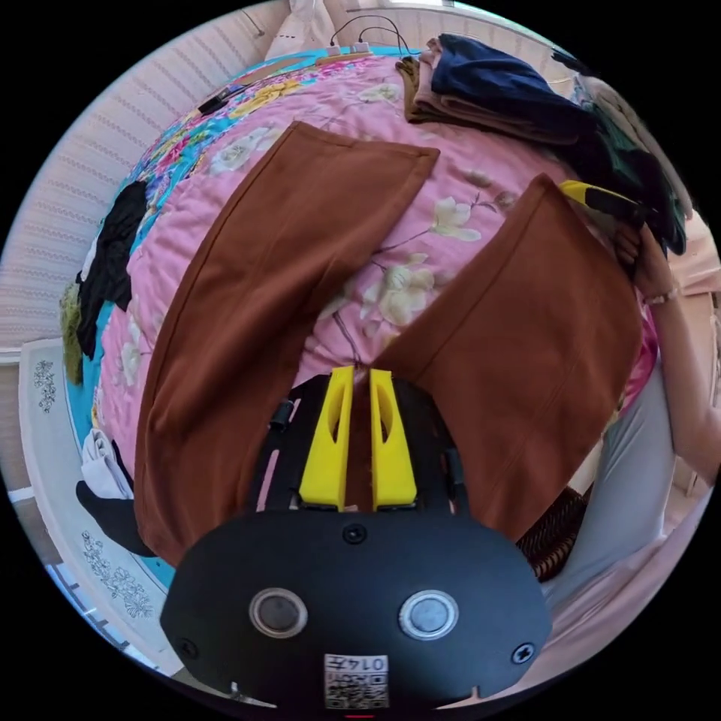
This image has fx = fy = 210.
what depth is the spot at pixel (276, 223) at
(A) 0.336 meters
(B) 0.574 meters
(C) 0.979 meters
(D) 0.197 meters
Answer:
D
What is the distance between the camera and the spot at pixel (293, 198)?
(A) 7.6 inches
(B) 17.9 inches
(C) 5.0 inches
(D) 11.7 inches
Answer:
A
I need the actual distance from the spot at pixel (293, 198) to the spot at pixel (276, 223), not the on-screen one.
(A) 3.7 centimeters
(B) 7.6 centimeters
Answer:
A
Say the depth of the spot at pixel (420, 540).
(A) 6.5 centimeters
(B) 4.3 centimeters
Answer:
B
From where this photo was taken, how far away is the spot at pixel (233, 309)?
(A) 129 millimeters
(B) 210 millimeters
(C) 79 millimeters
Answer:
B
